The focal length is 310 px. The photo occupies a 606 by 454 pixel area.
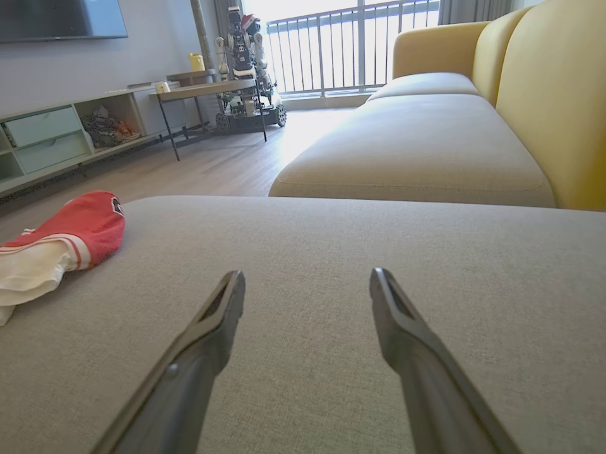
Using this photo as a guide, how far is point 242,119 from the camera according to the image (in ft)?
10.167

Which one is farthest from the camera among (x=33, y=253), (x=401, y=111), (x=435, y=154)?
(x=401, y=111)

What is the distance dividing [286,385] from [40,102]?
9.285 feet

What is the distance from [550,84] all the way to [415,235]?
2.184ft

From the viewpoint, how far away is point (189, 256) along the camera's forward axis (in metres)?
0.349

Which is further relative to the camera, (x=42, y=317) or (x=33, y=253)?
(x=33, y=253)

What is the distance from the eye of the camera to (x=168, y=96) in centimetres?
227.8

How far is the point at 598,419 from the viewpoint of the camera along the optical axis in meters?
0.152

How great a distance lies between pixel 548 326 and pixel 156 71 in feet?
11.858

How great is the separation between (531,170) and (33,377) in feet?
2.545

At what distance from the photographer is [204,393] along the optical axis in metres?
0.072

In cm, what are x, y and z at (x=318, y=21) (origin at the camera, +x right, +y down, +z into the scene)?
(18.1, -240.8, 379.6)

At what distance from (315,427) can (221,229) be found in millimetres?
283

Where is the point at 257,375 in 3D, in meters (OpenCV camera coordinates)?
(-0.031, 0.101, 0.205)

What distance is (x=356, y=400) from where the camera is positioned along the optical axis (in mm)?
181

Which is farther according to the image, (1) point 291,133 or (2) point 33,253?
(1) point 291,133

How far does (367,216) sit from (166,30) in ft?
11.970

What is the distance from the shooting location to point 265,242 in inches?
14.00

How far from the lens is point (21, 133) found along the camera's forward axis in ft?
5.746

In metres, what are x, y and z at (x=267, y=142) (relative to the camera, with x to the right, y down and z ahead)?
(-0.296, -0.695, 2.640)

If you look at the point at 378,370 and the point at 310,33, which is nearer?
the point at 378,370

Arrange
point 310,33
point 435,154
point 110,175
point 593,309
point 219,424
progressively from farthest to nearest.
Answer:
point 310,33 > point 110,175 > point 435,154 > point 593,309 > point 219,424

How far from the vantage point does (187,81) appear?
2.961m
